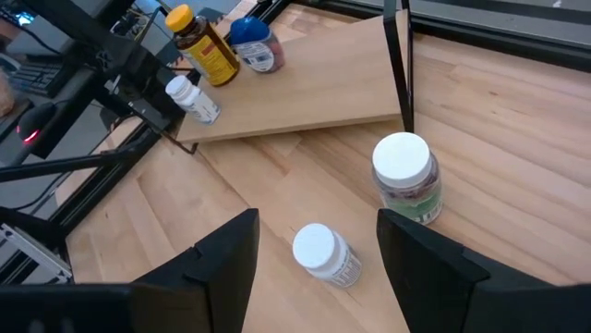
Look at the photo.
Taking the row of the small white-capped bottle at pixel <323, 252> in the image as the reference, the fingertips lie above it.
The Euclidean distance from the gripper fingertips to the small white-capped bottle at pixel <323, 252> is 0.182 m.
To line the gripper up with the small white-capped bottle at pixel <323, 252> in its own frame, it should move 0.017 m right and 0.116 m down.
